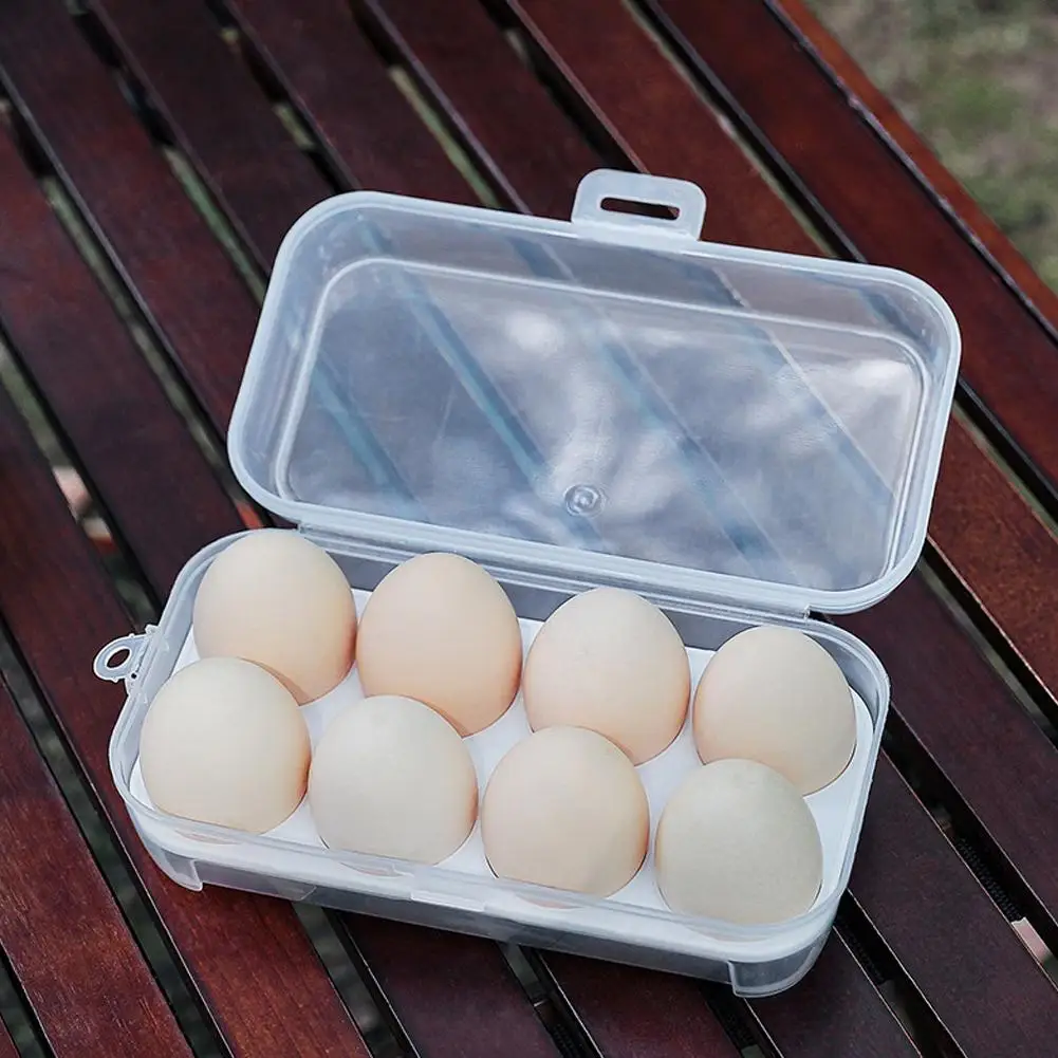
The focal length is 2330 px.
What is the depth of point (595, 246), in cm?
67.3
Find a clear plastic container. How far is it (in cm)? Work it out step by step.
Pixel: (579, 494)
Edge pixels: (166, 869), (865, 265)
Size in pixels = sqrt((865 - 166)^2 + (869 - 265)^2) = 924 px
True size ≈ 26.2 cm
Depth = focal length * true size / size in pixels = 2330 * 26.2 / 924 = 66.1 cm
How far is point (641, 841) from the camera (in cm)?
58.7
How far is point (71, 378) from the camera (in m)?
0.69
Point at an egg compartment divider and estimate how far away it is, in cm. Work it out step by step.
Pixel: (471, 864)
Edge pixels: (133, 816), (848, 864)
Size in pixels = sqrt((848 - 133)^2 + (864 - 816)^2) = 717 px
True size ≈ 18.2 cm
Depth = focal length * true size / size in pixels = 2330 * 18.2 / 717 = 59.1 cm
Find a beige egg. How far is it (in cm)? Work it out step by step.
Pixel: (441, 641)
Edge pixels: (386, 577), (504, 710)
Size in pixels = sqrt((504 - 386)^2 + (710 - 577)^2) = 178 px
True size ≈ 4.6 cm
Depth = focal length * true size / size in pixels = 2330 * 4.6 / 178 = 60.2 cm
